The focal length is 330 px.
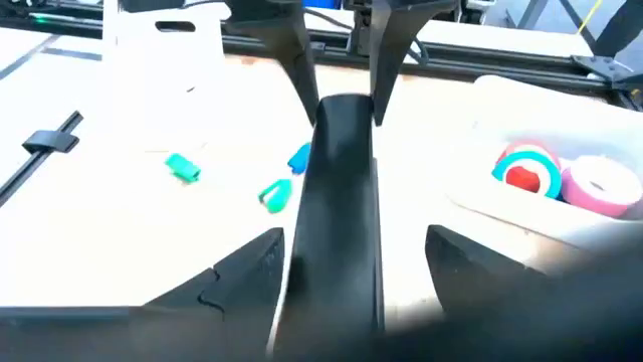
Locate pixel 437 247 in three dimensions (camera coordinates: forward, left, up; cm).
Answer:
(9.6, -3.4, -1.9)

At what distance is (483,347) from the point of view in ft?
0.24

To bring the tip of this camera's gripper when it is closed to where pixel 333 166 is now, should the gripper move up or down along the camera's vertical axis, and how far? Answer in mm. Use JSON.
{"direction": "up", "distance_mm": 26}

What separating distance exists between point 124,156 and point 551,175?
47.2 cm

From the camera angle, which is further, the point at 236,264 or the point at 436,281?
the point at 436,281

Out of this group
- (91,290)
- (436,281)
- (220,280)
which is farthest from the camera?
(91,290)

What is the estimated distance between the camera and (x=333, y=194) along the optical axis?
0.14 metres

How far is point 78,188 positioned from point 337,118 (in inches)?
13.26

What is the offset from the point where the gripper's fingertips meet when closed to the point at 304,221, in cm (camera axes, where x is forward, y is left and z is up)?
(2.1, 1.8, 0.3)

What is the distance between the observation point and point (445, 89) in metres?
0.48

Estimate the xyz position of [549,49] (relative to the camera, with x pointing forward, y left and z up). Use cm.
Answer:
(54.2, -38.0, 22.5)

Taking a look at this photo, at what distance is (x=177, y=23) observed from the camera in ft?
1.49

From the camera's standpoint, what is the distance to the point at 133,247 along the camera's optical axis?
0.32 m

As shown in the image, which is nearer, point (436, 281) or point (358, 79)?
point (436, 281)

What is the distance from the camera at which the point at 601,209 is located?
0.31 meters

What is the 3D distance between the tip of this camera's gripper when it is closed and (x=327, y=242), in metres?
0.02

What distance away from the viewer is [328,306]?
107 millimetres

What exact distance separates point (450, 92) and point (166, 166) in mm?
404

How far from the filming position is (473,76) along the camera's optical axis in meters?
0.49

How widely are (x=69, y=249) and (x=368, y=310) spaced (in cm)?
33.5

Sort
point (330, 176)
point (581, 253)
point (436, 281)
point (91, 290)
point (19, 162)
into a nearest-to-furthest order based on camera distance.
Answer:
1. point (436, 281)
2. point (330, 176)
3. point (91, 290)
4. point (581, 253)
5. point (19, 162)

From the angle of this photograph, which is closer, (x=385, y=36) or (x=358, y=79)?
(x=385, y=36)

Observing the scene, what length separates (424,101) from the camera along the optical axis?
1.534ft

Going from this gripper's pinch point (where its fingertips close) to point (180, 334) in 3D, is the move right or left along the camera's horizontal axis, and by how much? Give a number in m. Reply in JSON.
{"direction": "left", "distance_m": 0.030}

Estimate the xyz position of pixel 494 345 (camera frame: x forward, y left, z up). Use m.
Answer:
(0.070, -0.037, -0.035)

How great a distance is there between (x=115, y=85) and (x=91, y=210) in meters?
0.17

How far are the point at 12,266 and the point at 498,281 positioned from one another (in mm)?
407
